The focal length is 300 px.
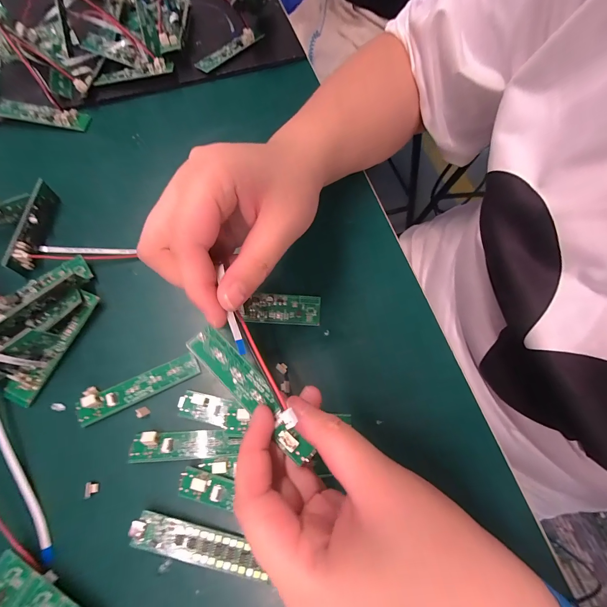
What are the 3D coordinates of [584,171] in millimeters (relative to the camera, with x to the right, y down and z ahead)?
(155, -72, 168)

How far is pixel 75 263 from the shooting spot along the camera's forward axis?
0.776 ft

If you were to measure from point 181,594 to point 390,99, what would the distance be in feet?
1.212

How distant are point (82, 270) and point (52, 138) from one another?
0.570 ft

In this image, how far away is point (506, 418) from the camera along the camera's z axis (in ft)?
0.921

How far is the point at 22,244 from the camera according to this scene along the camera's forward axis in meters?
0.232

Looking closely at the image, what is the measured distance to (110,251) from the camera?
24.7cm

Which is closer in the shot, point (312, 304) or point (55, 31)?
point (312, 304)

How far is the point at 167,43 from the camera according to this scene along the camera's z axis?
321mm

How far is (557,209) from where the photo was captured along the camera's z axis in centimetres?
17.9

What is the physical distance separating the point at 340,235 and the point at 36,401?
0.263m

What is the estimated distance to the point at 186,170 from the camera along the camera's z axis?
0.439ft

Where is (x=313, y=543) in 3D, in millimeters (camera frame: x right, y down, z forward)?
(4, 85, 103)

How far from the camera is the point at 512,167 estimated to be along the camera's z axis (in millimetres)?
197

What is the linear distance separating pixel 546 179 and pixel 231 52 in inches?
13.42

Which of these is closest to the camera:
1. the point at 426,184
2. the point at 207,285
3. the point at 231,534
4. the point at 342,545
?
the point at 342,545

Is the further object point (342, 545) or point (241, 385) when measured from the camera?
point (241, 385)

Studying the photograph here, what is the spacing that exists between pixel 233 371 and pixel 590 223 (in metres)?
0.212

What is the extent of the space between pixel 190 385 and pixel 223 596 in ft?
0.402

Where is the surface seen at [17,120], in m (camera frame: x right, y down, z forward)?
(-0.287, -0.183, 0.299)

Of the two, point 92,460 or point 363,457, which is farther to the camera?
point 92,460

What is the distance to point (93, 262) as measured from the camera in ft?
0.795

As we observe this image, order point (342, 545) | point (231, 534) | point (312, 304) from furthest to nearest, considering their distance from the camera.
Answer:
point (312, 304) > point (231, 534) > point (342, 545)
